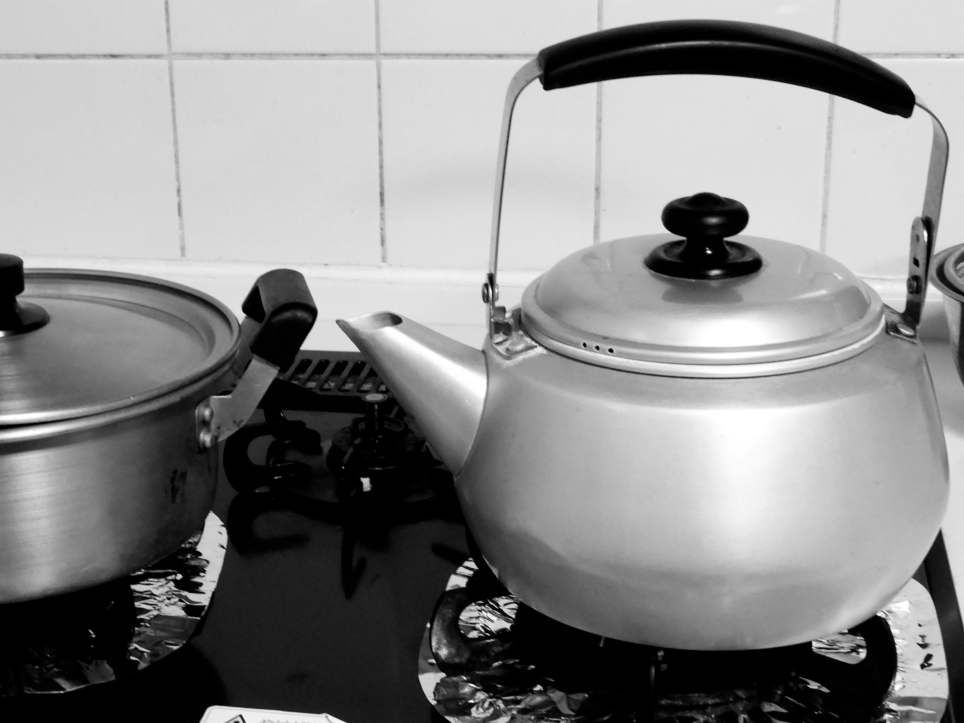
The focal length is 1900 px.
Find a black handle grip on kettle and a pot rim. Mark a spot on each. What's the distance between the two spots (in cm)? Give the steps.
Black handle grip on kettle: pixel (725, 60), depth ≈ 81.8 cm
Pot rim: pixel (12, 419), depth ≈ 78.8 cm
Offset across the image ≈ 34.0 cm
Depth offset = 81.8 - 78.8 = 3.0 cm
Total distance = sqrt(offset across the image^2 + depth offset^2) = sqrt(34.0^2 + 3.0^2) = 34.1 cm
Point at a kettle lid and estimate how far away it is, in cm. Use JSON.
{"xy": [702, 301], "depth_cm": 80.4}
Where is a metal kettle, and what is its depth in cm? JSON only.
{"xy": [693, 396], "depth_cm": 77.8}
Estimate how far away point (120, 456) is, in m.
0.82
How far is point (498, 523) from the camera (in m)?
0.82
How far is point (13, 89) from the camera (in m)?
1.31
